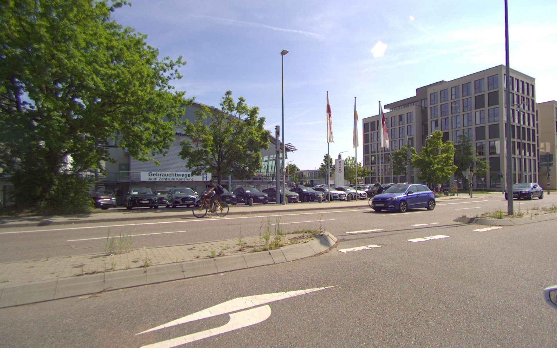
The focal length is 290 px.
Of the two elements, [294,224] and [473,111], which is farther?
[473,111]

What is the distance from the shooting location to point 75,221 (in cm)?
1174

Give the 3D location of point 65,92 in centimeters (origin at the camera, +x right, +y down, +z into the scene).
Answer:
(-1073, -401, 1422)

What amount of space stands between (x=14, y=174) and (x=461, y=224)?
773 inches

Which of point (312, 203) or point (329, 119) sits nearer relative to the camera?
point (312, 203)

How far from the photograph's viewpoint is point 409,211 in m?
13.8

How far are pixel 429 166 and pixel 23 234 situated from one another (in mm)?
31187

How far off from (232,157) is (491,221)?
14.0 m

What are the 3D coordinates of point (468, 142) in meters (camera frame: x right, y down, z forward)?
(38.28, -6.51, 58.26)

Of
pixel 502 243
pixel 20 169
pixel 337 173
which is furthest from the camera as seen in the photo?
pixel 337 173

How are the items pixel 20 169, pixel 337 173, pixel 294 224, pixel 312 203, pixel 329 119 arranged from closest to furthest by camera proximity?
pixel 294 224 → pixel 20 169 → pixel 312 203 → pixel 329 119 → pixel 337 173

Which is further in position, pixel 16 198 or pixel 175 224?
pixel 16 198

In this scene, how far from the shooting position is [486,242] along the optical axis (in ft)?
21.9

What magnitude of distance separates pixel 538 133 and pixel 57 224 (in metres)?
106

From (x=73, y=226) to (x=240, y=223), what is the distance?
19.2ft

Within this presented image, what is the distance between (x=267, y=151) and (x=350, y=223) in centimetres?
3218

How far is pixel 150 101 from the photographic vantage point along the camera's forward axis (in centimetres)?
1392

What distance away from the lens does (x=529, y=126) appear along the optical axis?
70.3m

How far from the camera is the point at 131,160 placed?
32407mm

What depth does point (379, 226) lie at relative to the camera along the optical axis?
8871 mm

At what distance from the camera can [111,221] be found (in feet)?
37.9

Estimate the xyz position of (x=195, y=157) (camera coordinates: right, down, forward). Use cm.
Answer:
(-559, -114, 1866)

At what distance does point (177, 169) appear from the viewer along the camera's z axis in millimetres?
34791
